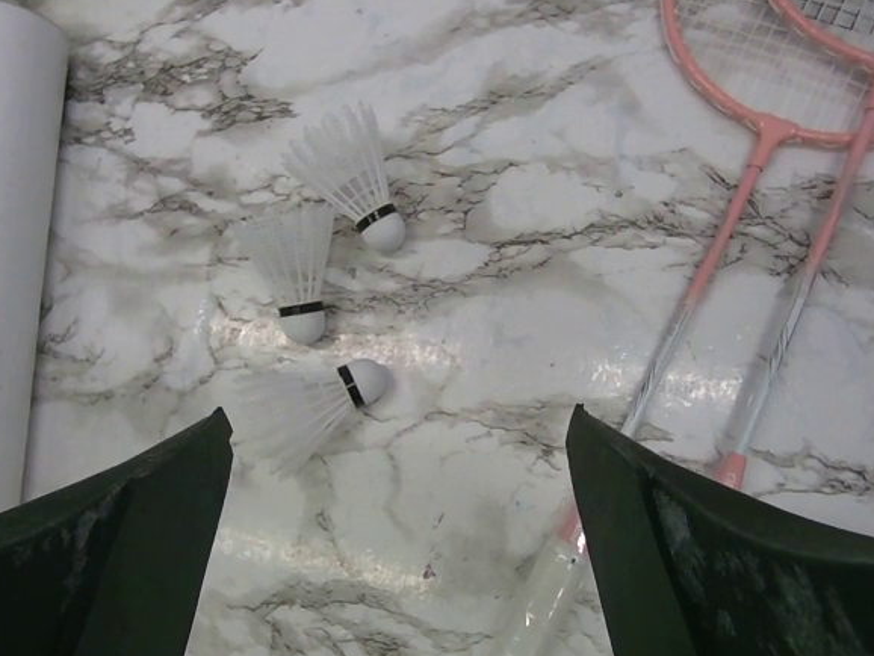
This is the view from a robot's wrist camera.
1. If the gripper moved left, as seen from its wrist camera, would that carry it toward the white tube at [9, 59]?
yes
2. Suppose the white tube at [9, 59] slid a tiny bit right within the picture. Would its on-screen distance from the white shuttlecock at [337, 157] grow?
no
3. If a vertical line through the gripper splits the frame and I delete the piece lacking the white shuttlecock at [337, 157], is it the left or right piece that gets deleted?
right
